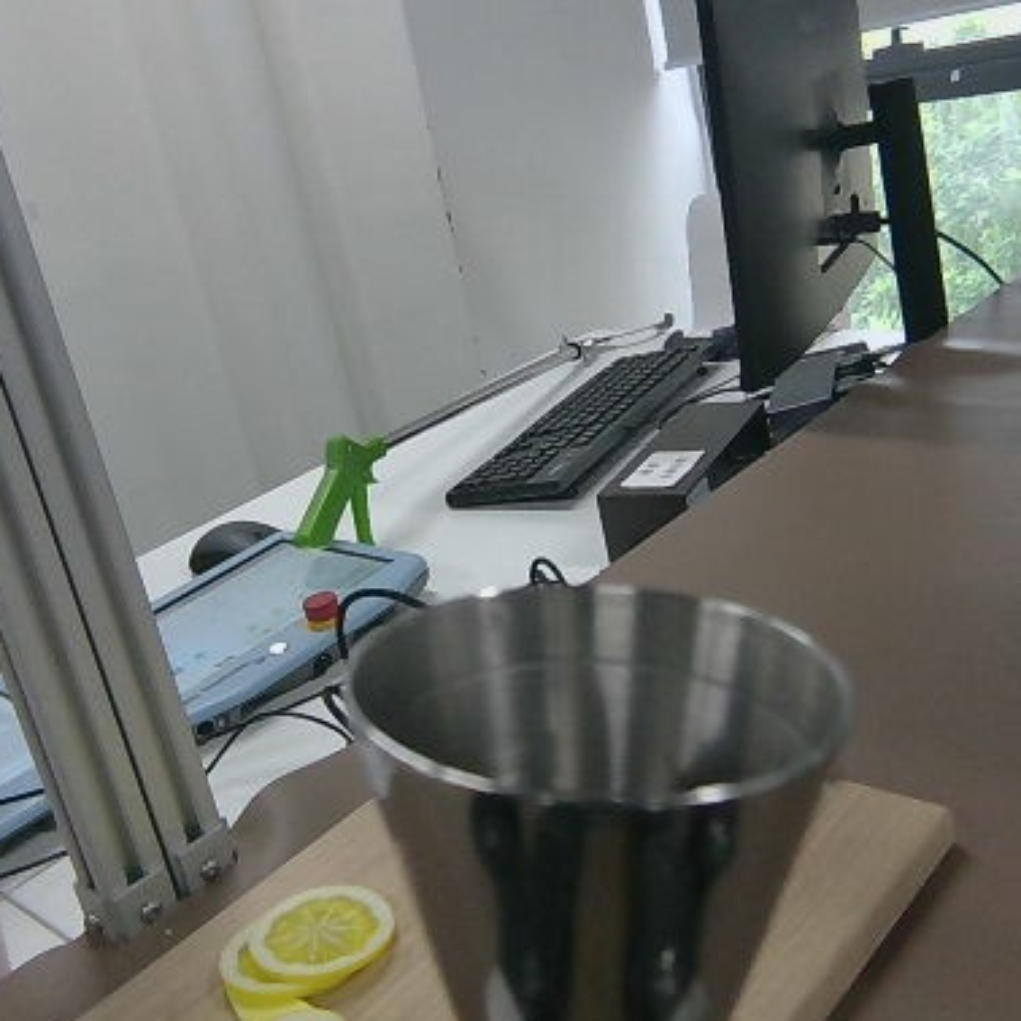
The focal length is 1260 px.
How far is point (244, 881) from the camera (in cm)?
56.9
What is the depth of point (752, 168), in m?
0.987
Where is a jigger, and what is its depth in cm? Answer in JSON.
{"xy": [598, 757], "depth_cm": 18.2}
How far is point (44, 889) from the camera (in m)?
0.783
